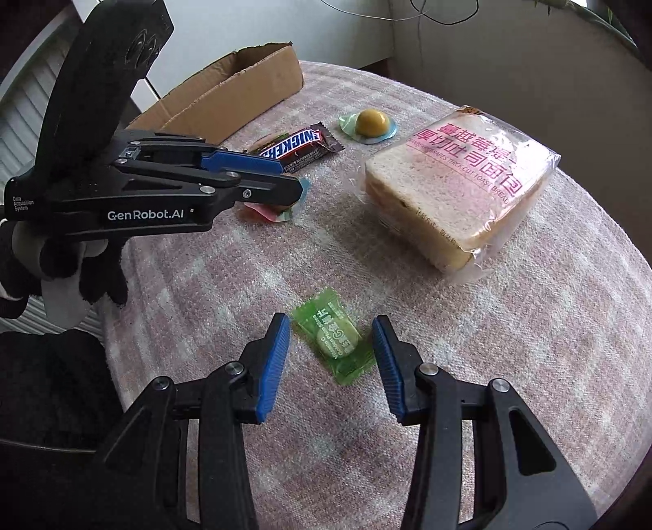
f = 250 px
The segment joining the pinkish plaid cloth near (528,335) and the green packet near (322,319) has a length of 12 cm.
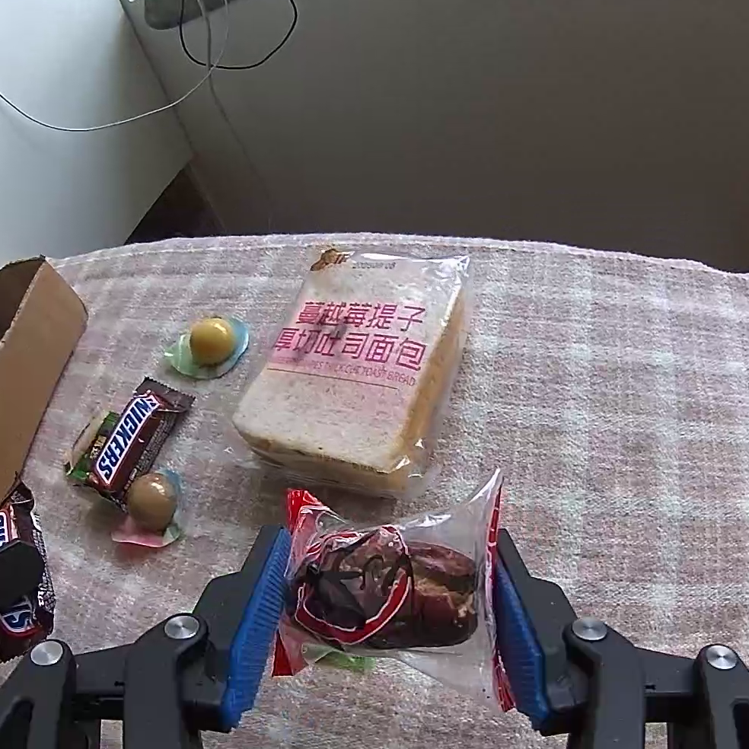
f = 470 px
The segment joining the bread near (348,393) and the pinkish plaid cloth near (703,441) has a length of 17 cm.
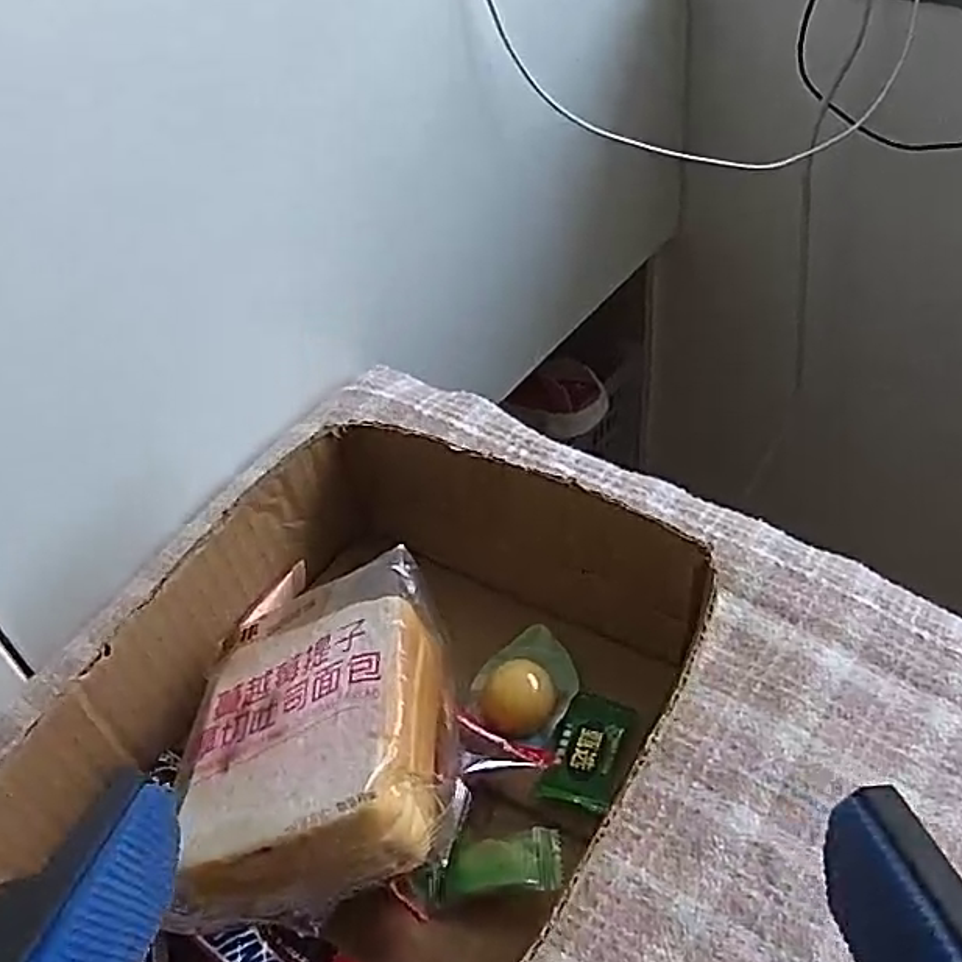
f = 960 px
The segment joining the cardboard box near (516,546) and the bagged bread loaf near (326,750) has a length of 13 cm.
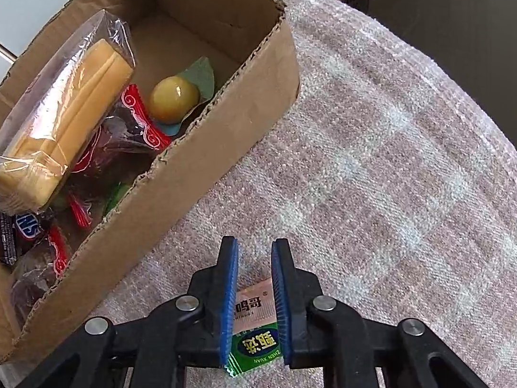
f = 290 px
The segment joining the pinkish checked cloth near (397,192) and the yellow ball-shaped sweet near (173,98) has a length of 13 cm.
